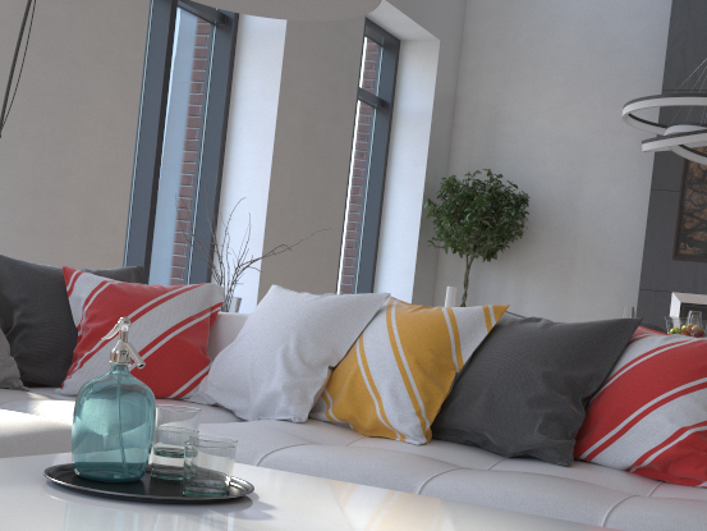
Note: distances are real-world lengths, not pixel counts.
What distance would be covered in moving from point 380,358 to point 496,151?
6.24m

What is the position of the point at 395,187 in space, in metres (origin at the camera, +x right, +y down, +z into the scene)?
(0.34, -0.62, 9.08)

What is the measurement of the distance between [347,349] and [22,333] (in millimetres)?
1059

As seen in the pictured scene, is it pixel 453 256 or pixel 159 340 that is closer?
pixel 159 340

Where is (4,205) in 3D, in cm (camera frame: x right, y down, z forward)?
(-150, -25, 498)

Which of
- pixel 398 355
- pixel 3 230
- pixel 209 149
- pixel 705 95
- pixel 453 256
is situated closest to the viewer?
pixel 398 355

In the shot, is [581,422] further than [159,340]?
No

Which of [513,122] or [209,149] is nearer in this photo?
[209,149]

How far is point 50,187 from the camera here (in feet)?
17.2

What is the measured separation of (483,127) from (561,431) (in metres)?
6.60

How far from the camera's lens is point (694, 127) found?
6.12 meters

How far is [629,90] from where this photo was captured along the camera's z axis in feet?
28.8

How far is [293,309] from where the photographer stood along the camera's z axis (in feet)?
11.2

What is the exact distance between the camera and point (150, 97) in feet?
21.4

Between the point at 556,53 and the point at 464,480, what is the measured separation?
707cm

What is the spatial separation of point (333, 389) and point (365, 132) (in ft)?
19.4

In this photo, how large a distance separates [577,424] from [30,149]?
311cm

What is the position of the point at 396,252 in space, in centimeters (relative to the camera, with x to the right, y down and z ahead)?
(35, -10, 902)

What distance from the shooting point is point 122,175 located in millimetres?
5677

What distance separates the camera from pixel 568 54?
9.02 m

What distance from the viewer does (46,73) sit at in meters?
5.17

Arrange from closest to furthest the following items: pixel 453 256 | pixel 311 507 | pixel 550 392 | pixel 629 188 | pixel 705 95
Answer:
1. pixel 311 507
2. pixel 550 392
3. pixel 705 95
4. pixel 629 188
5. pixel 453 256

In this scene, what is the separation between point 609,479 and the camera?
2.73 m
